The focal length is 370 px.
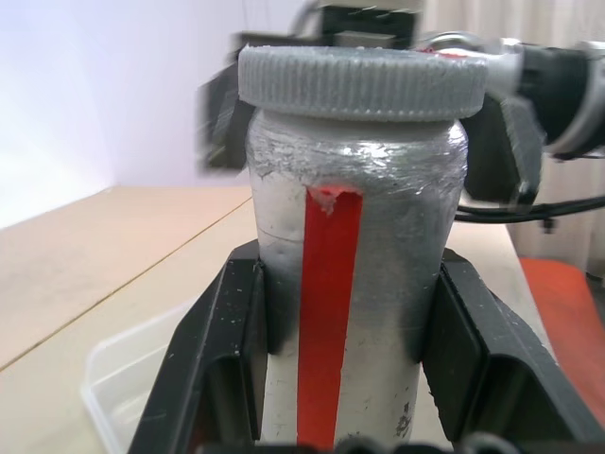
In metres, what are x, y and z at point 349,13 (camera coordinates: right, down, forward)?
(0.019, -0.090, 0.154)

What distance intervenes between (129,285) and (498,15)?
1.140 meters

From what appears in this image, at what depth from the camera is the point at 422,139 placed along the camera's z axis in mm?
62

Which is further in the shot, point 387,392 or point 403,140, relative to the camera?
point 387,392

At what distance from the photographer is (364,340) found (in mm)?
73

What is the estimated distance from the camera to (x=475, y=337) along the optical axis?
0.062m

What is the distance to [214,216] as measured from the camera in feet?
1.848

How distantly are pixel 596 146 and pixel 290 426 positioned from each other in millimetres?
258

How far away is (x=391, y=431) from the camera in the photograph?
90 mm

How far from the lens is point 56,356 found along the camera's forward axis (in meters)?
0.287

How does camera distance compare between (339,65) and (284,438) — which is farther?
(284,438)

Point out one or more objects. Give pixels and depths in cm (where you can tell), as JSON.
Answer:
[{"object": "lid", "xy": [361, 82], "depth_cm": 5.7}, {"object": "box", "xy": [143, 374]}]

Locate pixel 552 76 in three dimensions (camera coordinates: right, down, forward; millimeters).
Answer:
(142, -86, 209)

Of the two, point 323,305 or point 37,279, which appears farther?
point 37,279

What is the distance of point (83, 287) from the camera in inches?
15.57

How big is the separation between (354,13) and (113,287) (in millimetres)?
355

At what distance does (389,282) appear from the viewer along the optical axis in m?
0.068

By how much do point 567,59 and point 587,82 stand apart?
18 mm
